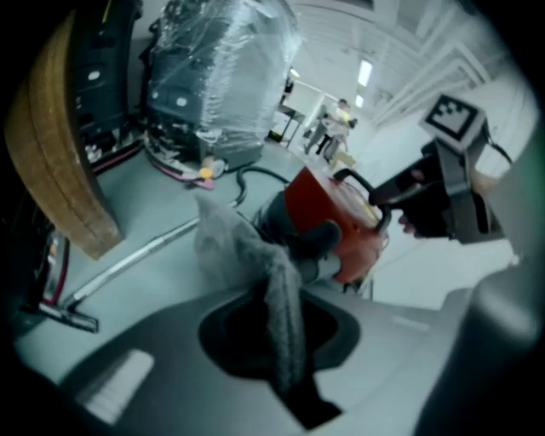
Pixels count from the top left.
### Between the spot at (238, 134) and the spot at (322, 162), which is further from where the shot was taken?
the spot at (322, 162)

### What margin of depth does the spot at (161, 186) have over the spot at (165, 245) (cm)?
around 13.5 centimeters

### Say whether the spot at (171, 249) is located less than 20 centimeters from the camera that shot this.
no

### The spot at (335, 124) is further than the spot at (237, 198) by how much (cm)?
around 180.1 centimeters

